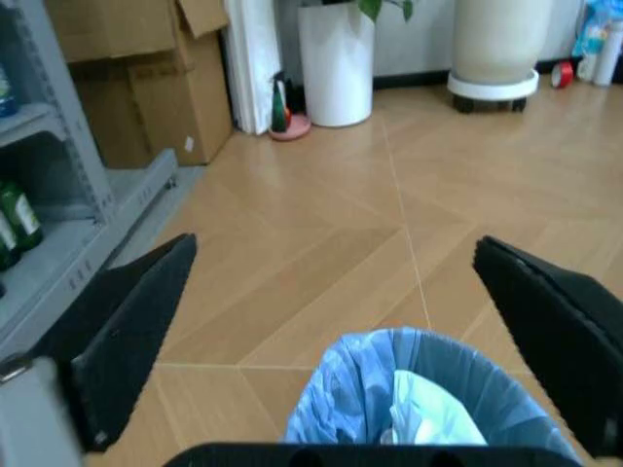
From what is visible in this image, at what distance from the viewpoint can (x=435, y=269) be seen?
2.567 ft

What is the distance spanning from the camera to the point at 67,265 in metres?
0.756

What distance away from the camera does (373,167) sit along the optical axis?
1.201m

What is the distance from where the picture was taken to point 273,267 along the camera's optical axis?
85.2 cm

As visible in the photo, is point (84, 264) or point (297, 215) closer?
point (84, 264)

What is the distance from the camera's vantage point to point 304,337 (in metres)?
0.680

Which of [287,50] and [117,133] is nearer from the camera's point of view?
[117,133]

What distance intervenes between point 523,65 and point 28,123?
5.678 ft

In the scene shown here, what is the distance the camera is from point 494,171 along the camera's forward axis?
109.0cm

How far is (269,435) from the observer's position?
0.543m

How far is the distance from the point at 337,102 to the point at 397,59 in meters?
0.629

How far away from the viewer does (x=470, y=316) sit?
0.670 meters

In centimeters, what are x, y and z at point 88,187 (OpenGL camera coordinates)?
(-61.0, 10.0, -86.5)

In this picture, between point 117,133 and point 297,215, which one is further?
point 117,133

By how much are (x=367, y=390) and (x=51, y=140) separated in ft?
3.241

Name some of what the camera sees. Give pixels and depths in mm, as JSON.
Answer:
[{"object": "bin", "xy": [360, 399], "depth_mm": 346}]

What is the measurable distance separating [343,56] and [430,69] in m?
0.750

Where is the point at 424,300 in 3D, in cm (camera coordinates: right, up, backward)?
(26.5, -11.1, -71.5)
